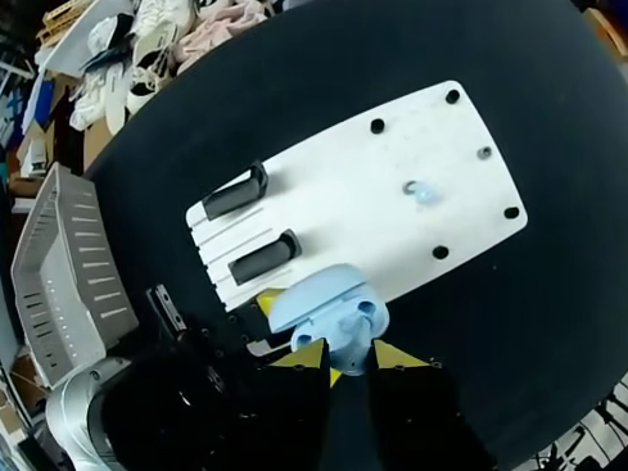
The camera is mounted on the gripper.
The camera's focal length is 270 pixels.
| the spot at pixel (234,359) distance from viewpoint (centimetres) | 25.6 |
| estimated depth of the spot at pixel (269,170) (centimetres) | 23.6 |
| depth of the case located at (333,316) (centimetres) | 11.1 |
